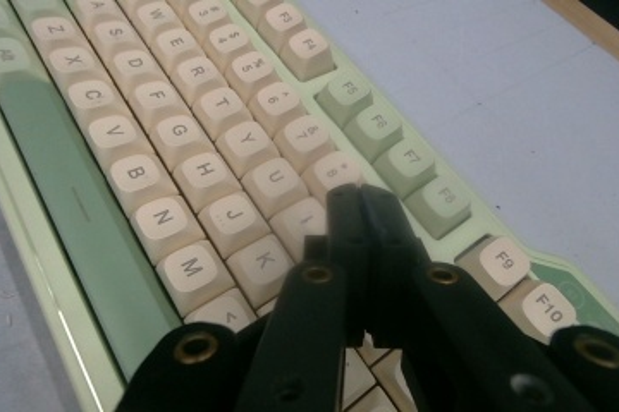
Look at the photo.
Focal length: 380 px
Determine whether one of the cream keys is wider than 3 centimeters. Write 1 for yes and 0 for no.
0
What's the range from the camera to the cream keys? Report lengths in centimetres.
13.3 centimeters
